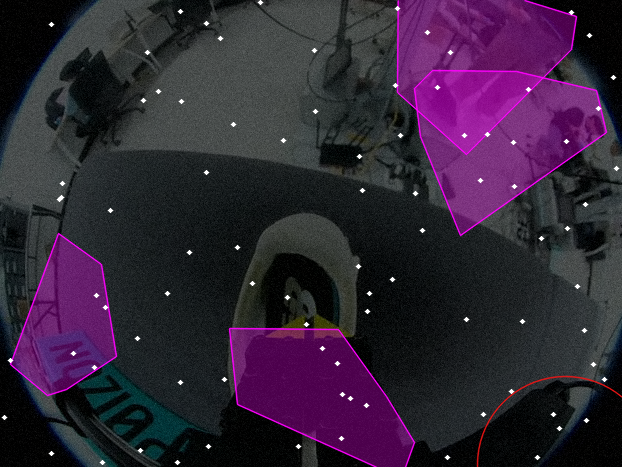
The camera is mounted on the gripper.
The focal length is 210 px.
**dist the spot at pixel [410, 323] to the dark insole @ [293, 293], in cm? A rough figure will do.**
15 cm.

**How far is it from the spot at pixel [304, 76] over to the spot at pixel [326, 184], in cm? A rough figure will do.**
143 cm.

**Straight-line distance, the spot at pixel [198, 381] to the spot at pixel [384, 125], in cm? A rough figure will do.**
110 cm.

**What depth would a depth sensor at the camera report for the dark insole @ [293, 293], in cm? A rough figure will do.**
12 cm.

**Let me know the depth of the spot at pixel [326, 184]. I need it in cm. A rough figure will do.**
21 cm.

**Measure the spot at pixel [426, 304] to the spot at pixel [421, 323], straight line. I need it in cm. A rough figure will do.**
2 cm.

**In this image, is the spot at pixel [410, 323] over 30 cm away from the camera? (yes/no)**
No.

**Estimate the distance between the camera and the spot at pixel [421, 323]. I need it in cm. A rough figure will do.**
19 cm.

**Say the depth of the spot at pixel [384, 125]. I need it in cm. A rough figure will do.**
85 cm.

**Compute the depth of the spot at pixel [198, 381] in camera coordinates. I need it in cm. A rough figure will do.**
18 cm.

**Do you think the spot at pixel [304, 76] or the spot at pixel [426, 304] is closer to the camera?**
The spot at pixel [426, 304].

